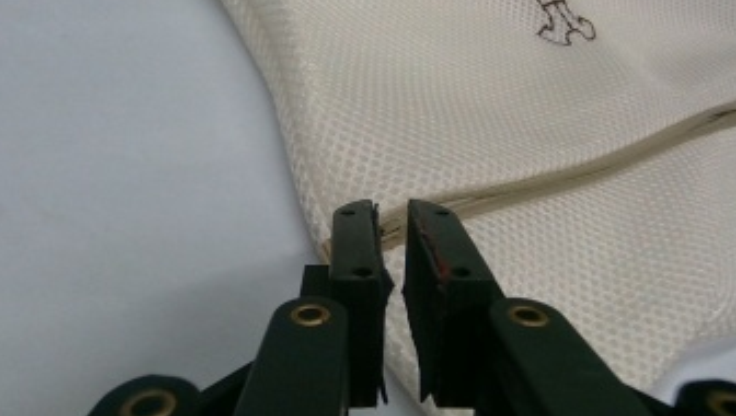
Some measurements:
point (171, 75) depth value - 7 inches.
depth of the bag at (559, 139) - 8 inches.
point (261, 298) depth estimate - 5 inches.
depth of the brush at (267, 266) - Brush not visible.
